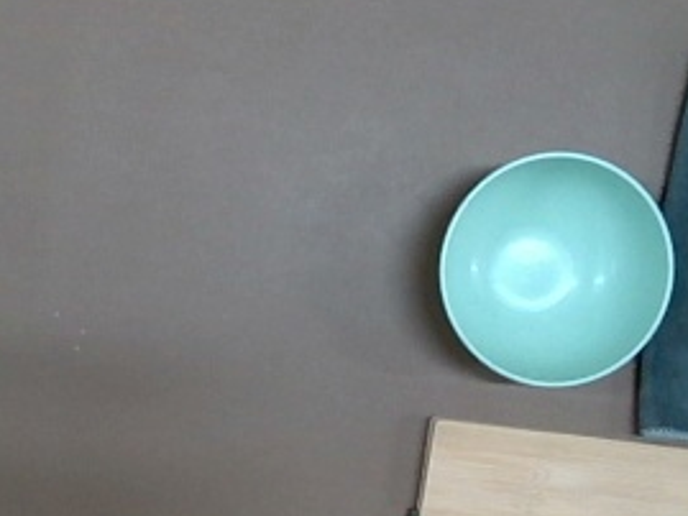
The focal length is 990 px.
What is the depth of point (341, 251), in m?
0.613
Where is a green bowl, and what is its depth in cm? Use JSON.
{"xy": [556, 264], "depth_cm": 60.1}
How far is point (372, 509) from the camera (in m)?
0.626
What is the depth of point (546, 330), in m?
0.598
